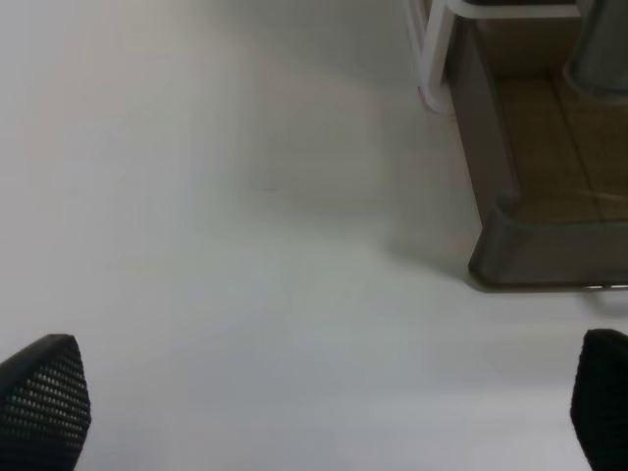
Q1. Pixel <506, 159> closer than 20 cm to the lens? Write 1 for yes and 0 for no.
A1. 0

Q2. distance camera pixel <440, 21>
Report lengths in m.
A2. about 0.315 m

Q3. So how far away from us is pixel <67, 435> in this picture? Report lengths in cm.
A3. about 11.2 cm

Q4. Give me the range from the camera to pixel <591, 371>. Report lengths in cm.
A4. about 11.3 cm

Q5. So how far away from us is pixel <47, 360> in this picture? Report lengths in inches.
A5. about 4.2 in

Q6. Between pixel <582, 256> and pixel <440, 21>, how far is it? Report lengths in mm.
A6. about 143 mm

